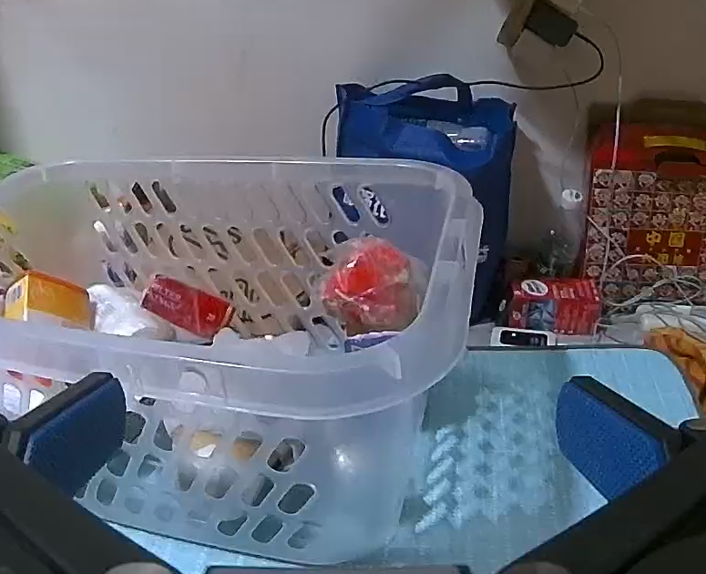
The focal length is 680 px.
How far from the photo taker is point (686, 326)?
94.7 cm

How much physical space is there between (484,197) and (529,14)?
0.266 metres

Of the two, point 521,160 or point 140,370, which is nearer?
point 140,370

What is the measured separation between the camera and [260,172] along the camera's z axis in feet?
1.226

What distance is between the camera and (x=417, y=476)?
33.5 centimetres

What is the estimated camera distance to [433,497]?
320 millimetres

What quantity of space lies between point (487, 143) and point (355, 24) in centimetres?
27.8

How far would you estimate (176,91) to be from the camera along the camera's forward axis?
1.051 meters

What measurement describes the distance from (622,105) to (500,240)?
276 mm

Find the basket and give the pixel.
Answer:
(187, 340)

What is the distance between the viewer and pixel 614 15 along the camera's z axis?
86.4 centimetres

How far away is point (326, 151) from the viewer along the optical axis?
1053 mm

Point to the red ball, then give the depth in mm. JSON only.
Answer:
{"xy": [373, 281], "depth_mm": 327}

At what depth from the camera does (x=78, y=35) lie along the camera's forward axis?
1.031 metres

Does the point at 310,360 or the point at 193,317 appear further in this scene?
the point at 193,317

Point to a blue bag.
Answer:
(428, 148)

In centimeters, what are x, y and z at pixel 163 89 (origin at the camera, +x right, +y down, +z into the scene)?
(-31.3, -32.1, 105.3)

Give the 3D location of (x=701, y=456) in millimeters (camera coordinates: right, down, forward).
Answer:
(46, 24, 81)

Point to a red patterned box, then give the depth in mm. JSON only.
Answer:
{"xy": [670, 194], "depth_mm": 927}

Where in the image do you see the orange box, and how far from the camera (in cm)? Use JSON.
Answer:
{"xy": [46, 296], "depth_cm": 35.8}

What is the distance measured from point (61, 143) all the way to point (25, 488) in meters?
1.205

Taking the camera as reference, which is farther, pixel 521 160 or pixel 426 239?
pixel 521 160
